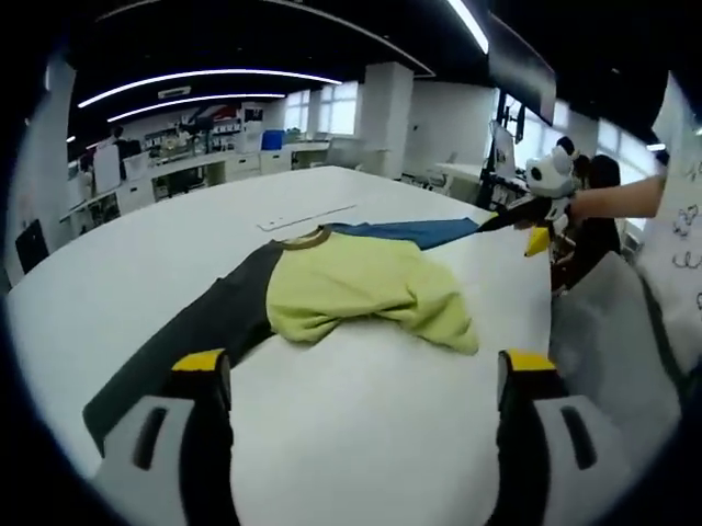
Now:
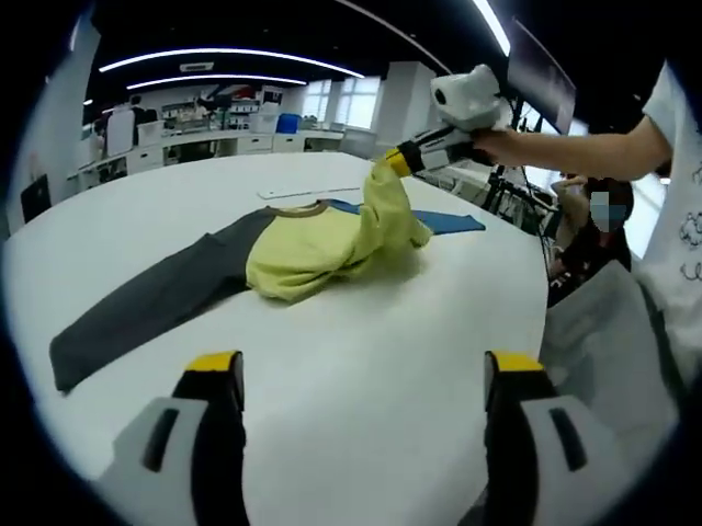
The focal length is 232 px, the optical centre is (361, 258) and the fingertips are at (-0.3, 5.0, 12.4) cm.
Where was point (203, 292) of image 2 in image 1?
[230, 342]
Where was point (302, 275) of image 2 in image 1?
[321, 313]
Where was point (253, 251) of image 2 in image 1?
[270, 292]
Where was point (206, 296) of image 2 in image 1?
[234, 346]
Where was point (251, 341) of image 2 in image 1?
[279, 384]
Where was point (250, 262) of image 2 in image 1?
[269, 305]
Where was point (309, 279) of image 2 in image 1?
[329, 316]
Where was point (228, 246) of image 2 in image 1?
[243, 289]
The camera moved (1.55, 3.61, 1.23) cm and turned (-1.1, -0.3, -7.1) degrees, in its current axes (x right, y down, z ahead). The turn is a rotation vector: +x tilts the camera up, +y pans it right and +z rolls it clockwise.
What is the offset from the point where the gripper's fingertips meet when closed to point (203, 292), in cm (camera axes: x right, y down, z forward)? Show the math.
Match in image 1: (230, 342)
Lens distortion: too large to triangulate
Estimated depth ≈ 21.4 cm
Right of the camera ≈ -17.7 cm
Down from the camera ≈ 3.8 cm
Offset = (right, down, depth) - fingertips = (-17.7, 3.8, 21.4) - (-0.3, 5.0, 12.4) = (-17.4, -1.2, 9.0) cm
Between the fingers? no
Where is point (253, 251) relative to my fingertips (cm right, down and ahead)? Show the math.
Match in image 1: (270, 292)
Lens distortion: too large to triangulate
Estimated depth ≈ 29.6 cm
Right of the camera ≈ -14.8 cm
Down from the camera ≈ -1.0 cm
Offset = (right, down, depth) - fingertips = (-14.8, -1.0, 29.6) - (-0.3, 5.0, 12.4) = (-14.5, -6.0, 17.2) cm
Between the fingers? no
